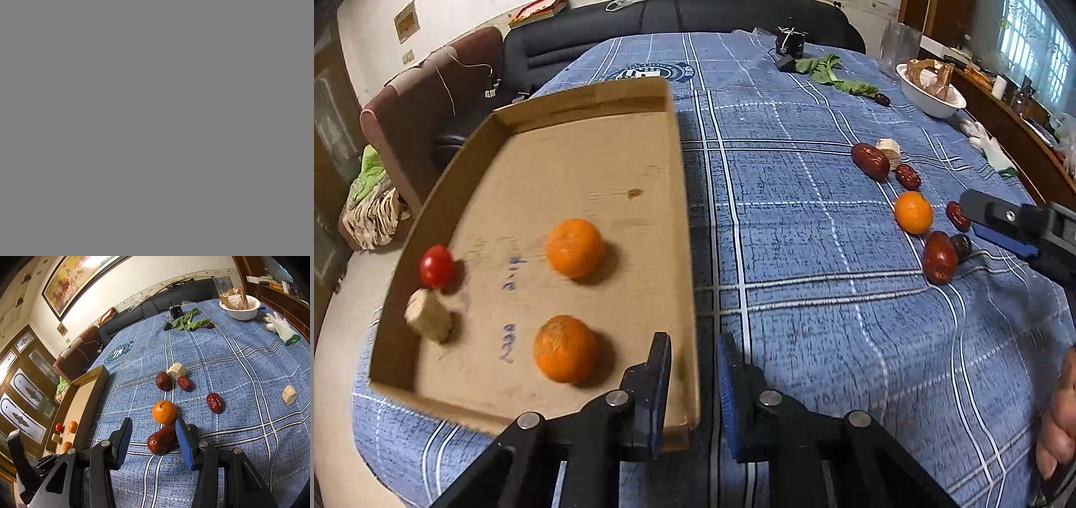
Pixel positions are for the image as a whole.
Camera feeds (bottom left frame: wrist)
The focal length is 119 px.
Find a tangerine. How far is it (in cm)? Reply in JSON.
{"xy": [164, 411], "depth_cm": 16.4}
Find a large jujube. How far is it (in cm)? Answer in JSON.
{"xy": [161, 439], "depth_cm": 13.8}
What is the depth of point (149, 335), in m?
0.446
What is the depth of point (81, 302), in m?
1.321
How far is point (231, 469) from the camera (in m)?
0.049
